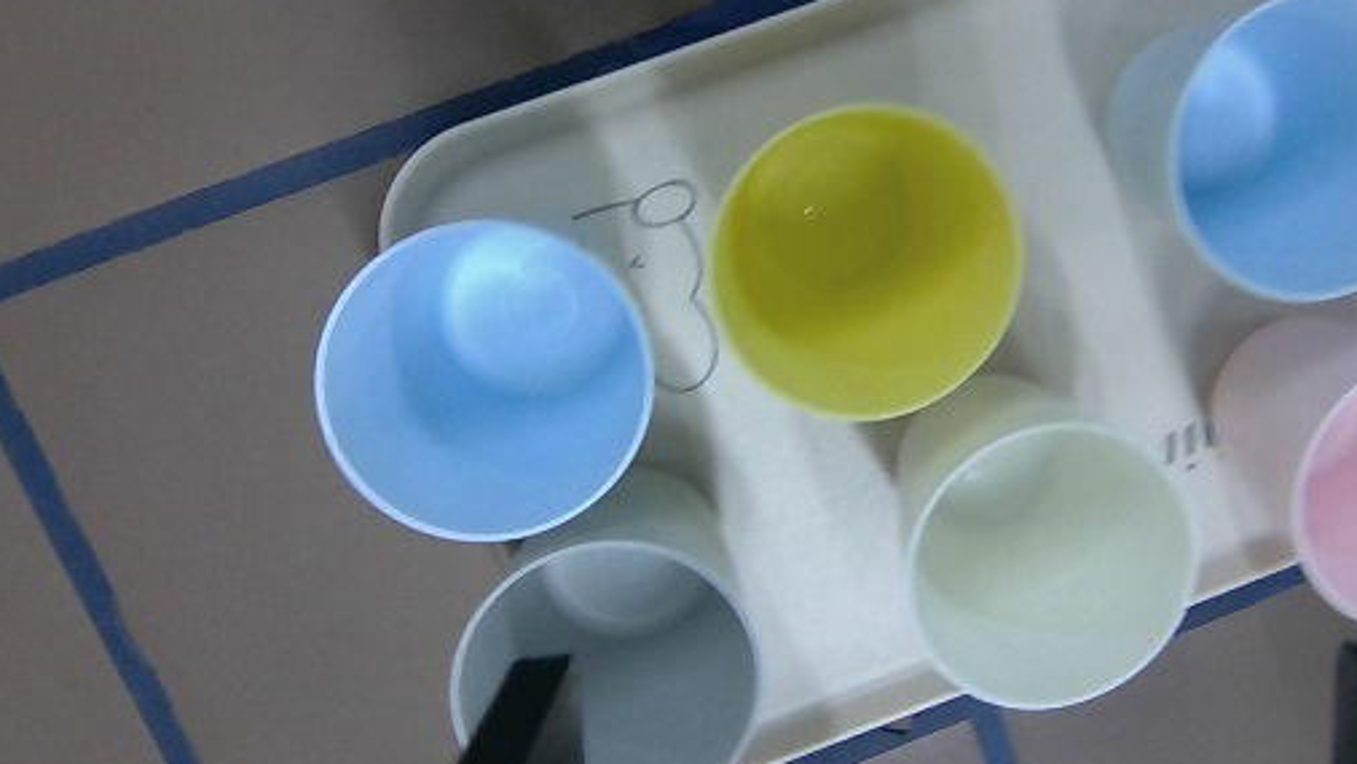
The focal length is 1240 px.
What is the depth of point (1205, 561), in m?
0.405
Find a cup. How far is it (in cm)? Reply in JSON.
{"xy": [486, 379], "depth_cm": 36.6}
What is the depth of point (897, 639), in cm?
40.1
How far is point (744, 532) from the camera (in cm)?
38.9
